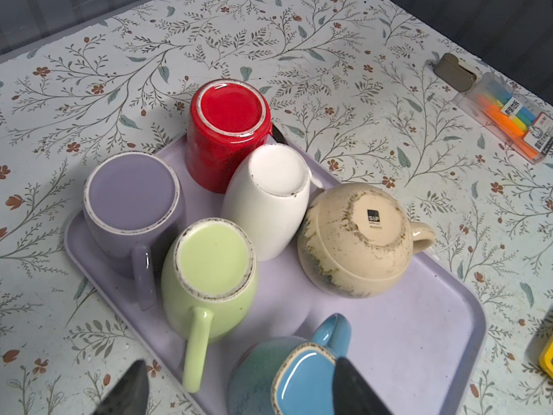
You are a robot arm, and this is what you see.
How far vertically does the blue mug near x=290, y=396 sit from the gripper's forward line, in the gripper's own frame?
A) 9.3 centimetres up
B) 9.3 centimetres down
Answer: B
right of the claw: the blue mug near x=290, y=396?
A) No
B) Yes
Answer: B
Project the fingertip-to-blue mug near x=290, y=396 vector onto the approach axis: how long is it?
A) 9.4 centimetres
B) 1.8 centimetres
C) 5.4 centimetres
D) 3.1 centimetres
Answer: C
